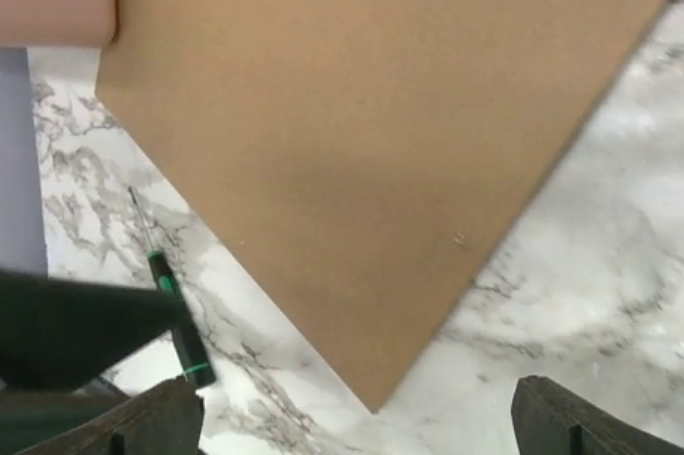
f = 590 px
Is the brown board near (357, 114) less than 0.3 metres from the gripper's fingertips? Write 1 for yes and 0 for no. 1
